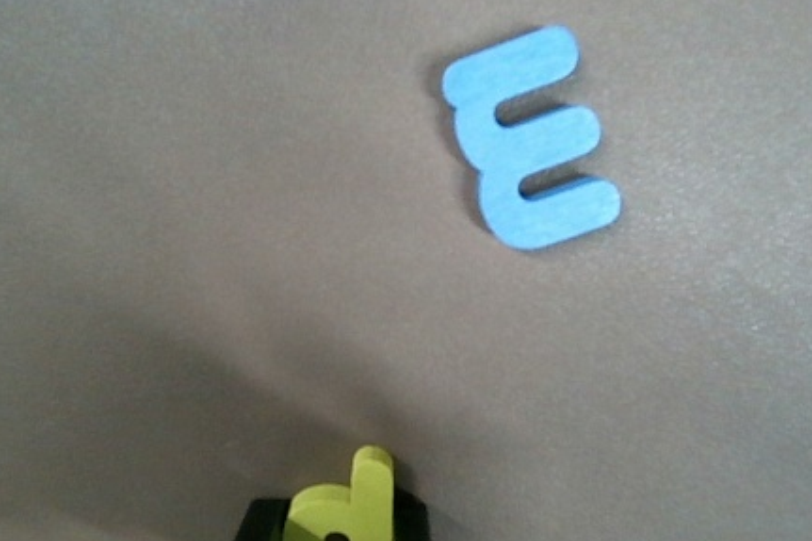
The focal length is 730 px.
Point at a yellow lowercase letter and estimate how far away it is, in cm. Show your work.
Pixel: (347, 526)
Endpoints: (285, 525), (392, 525)
Size in the image = 392 - 285 = 107 px
True size ≈ 2.2 cm
Depth = focal length · true size / size in the image = 730 · 2.2 / 107 = 15.0 cm
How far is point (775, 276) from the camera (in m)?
0.141
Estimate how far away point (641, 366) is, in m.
0.146
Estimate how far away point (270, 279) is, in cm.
14.4
